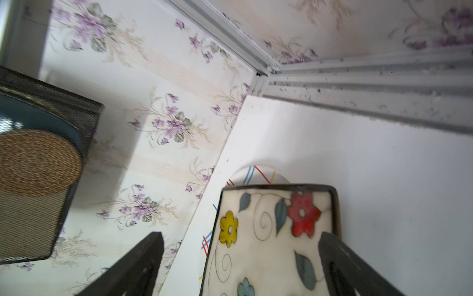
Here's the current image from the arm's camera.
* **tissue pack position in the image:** No tissue pack visible
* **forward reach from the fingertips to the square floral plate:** 0.070 m
